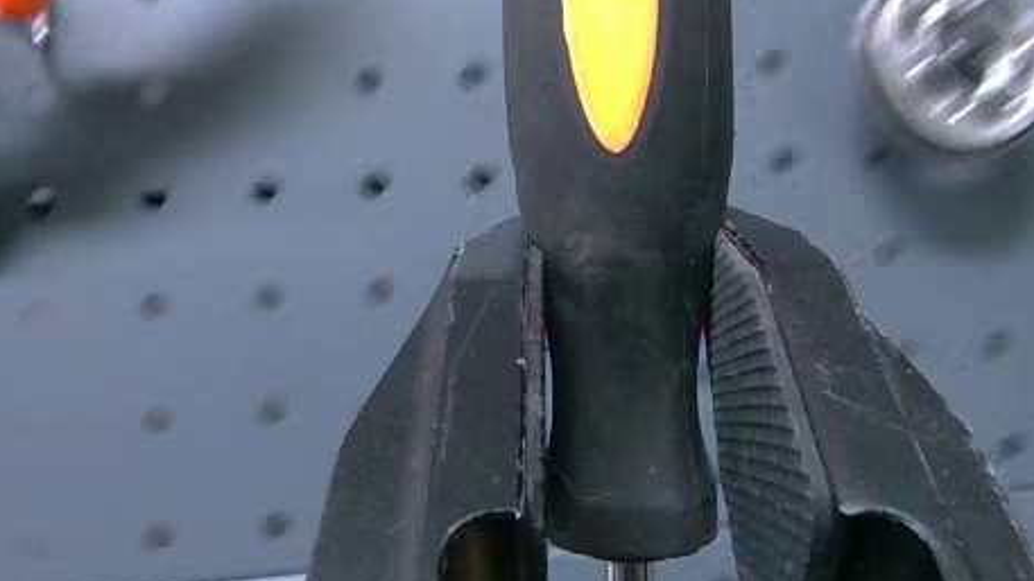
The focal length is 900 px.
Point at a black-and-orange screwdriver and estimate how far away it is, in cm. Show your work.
Position in the image: (612, 91)
Edge pixels: (521, 205), (725, 200)
Span in pixels = sqrt((725 - 521)^2 + (205 - 200)^2) = 204 px
Actual span: about 2.0 cm
Distance from the camera = focal length * actual span / span in pixels = 900 * 2.0 / 204 = 8.8 cm
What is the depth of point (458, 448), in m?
0.064
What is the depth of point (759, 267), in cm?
8.2
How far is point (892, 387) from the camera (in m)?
0.068
